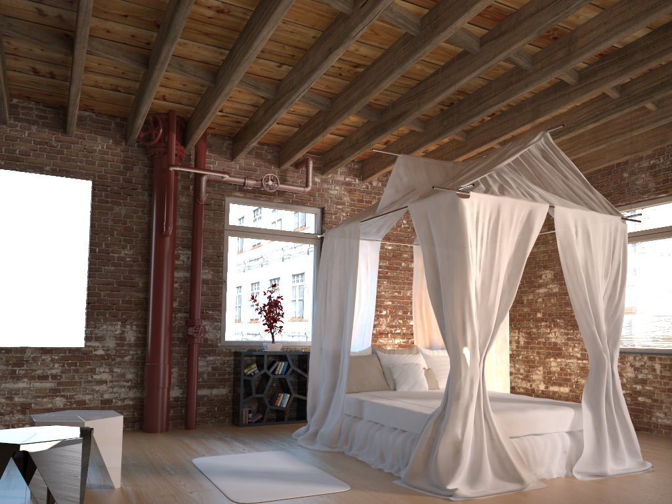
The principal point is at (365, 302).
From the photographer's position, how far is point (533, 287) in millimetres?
8189

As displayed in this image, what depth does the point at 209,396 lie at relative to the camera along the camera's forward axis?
664 cm

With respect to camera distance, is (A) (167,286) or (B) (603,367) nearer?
(B) (603,367)

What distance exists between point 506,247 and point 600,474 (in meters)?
1.89

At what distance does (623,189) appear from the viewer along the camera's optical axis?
6975 mm

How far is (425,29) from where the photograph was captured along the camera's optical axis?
14.5 ft

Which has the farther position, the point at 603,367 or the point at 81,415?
the point at 603,367

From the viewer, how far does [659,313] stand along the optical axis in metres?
6.59

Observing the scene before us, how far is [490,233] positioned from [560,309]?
157 inches

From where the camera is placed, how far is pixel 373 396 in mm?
5448

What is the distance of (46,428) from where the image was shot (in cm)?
344

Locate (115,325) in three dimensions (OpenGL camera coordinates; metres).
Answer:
(-2.66, -0.25, -6.19)

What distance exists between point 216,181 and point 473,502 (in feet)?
15.6

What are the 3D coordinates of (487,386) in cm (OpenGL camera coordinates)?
(137, -93, -641)

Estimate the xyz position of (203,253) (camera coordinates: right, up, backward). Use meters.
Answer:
(-1.86, 0.56, -6.67)

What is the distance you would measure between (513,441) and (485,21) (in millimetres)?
3270

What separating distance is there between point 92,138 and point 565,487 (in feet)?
18.6

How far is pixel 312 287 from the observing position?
7.42 meters

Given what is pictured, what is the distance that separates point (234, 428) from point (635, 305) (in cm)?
486

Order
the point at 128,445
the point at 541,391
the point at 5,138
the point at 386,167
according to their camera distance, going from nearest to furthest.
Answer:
the point at 128,445 < the point at 5,138 < the point at 386,167 < the point at 541,391

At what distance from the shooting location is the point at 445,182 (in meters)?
4.82

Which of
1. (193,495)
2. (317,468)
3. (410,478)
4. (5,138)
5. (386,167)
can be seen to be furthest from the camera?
(386,167)

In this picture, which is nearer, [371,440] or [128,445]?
[371,440]
